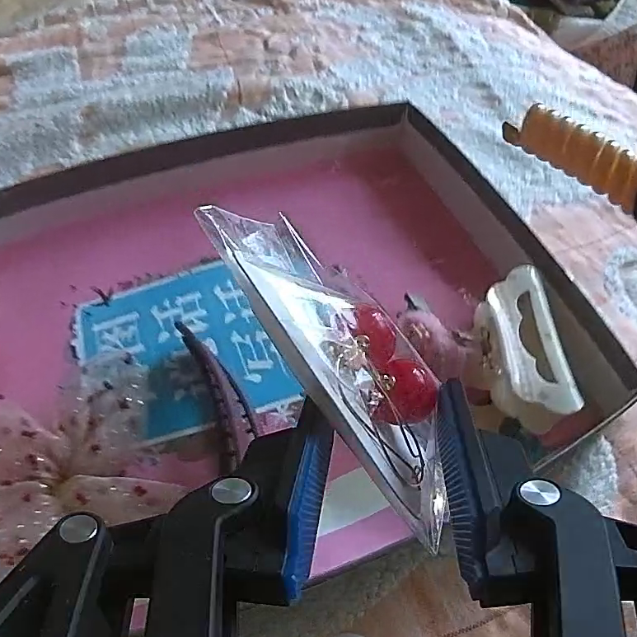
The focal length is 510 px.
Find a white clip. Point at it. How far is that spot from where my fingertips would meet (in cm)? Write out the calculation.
Where the fingertips would meet: pixel (381, 407), depth ≈ 13.1 cm
White clip: pixel (531, 383), depth ≈ 20.1 cm
Ahead = object depth − fingertip depth = 20.1 − 13.1 = 7.0 cm
Right of the fingertips ≈ 6.2 cm
Down from the fingertips ≈ 1.0 cm
Straight-line distance = √(ahead² + right² + down²) = √(7.0² + 6.2² + 1.0²) = 9.4 cm
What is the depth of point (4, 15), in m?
0.451
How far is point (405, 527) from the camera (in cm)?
17.9
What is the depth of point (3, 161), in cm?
27.6
